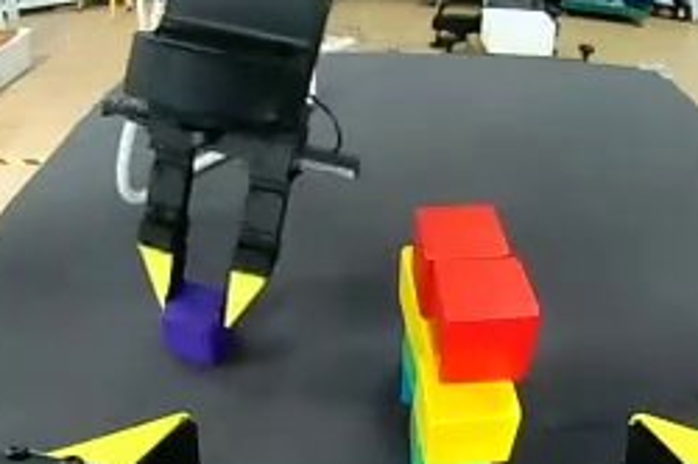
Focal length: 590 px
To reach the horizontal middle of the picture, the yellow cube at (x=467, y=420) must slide left.
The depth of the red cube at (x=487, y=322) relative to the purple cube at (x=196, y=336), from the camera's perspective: closer.
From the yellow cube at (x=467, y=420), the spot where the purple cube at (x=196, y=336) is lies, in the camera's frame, 5.3 inches left, 0.1 inches up and 4.1 inches forward.
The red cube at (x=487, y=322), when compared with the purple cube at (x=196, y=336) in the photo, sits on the right.
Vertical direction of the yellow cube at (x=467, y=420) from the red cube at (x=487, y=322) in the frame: down
